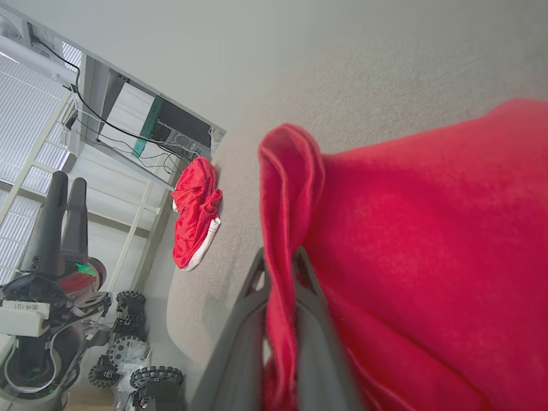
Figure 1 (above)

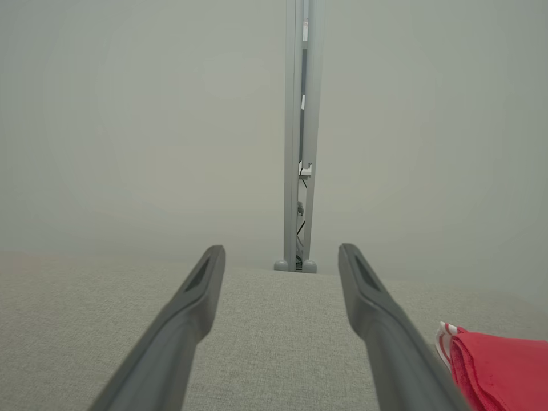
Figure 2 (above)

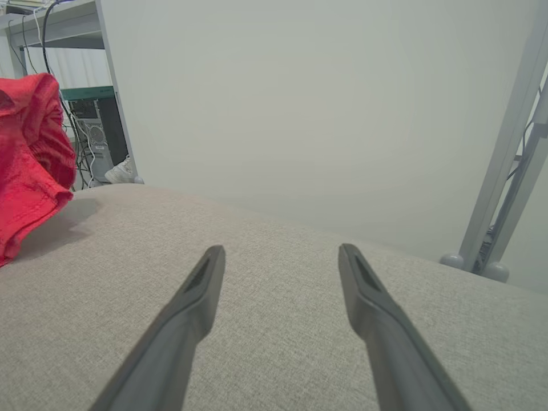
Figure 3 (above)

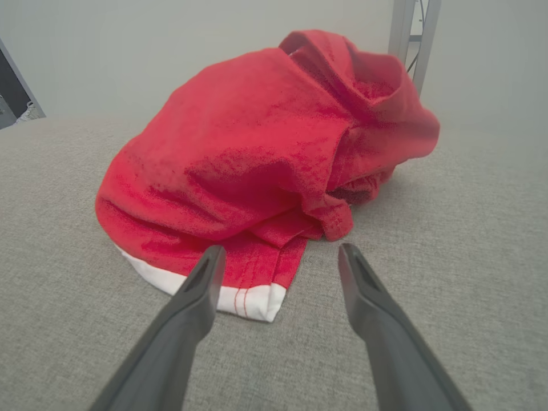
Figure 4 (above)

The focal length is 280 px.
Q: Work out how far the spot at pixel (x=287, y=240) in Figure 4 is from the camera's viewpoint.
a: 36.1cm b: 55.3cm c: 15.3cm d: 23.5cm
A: c
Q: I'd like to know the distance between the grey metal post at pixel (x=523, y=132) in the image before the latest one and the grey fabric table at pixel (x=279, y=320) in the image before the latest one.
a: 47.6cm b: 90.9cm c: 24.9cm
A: a
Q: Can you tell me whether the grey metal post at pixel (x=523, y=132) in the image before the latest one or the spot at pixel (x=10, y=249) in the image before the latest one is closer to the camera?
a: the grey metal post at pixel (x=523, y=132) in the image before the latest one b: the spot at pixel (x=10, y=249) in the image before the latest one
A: b
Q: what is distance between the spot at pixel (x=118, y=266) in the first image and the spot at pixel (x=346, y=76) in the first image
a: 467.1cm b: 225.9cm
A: b
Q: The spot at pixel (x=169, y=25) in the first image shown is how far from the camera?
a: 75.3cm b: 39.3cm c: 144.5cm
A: a
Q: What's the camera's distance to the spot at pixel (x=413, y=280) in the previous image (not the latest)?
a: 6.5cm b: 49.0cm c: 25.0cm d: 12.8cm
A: c
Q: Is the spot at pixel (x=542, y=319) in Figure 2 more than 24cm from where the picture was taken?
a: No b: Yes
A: b
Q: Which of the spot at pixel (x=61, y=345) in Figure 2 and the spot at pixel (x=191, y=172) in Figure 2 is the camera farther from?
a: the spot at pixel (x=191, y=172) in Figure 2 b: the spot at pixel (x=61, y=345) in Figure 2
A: a
